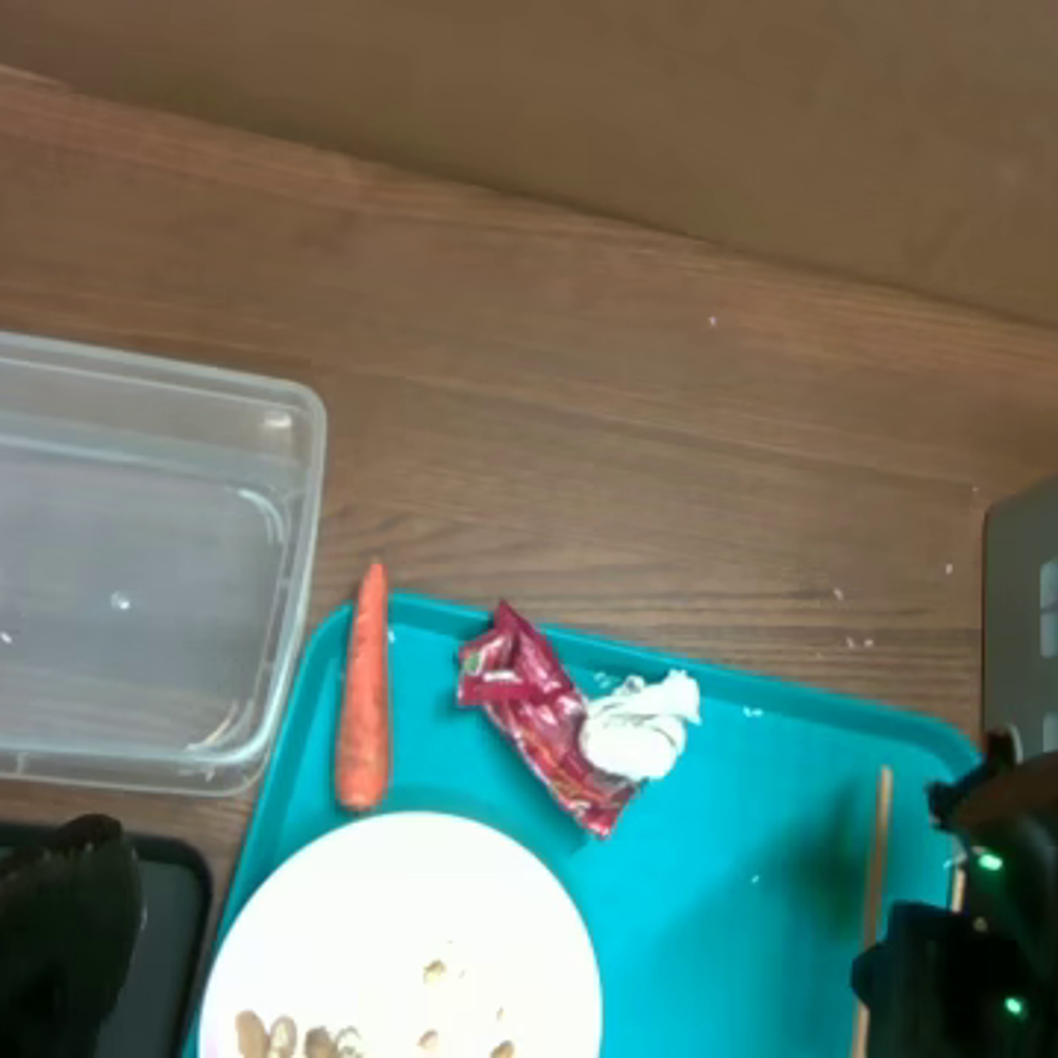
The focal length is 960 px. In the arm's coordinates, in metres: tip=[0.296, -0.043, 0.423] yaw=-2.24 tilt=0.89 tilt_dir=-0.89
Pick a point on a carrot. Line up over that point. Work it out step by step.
Carrot: pixel (362, 762)
Spot straight below the gripper: (368, 919)
Offset right in the image: about -0.011 m
Offset up in the image: about 0.074 m
Image right, in the arm's axes = (cos(yaw), sin(yaw)) = (cos(-2.24), sin(-2.24)) = (-0.620, -0.784)
Image up, in the arm's axes = (-sin(yaw), cos(yaw)) = (0.784, -0.620)
Move = offset right * image right + offset up * image up = -0.011 * (-0.620, -0.784) + 0.074 * (0.784, -0.620) = (0.065, -0.037) m
New position = tip + move = (0.296, -0.043) + (0.065, -0.037) = (0.361, -0.080) m
Distance to move = sqrt(0.065^2 + (-0.037)^2) = 0.075 m
Lined up before moving (within 0.02 m)? 0.075 >= 0.02, so no
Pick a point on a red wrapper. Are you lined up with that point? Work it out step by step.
Red wrapper: pixel (518, 686)
Spot straight below the gripper: (368, 919)
Offset right in the image: about 0.065 m
Offset up in the image: about 0.118 m
Image right, in the arm's axes = (cos(yaw), sin(yaw)) = (cos(-2.24), sin(-2.24)) = (-0.620, -0.784)
Image up, in the arm's axes = (-sin(yaw), cos(yaw)) = (0.784, -0.620)
Move = offset right * image right + offset up * image up = 0.065 * (-0.620, -0.784) + 0.118 * (0.784, -0.620) = (0.052, -0.124) m
New position = tip + move = (0.296, -0.043) + (0.052, -0.124) = (0.348, -0.167) m
Distance to move = sqrt(0.052^2 + (-0.124)^2) = 0.134 m
Lined up (within 0.02 m)? 0.134 >= 0.02, so no
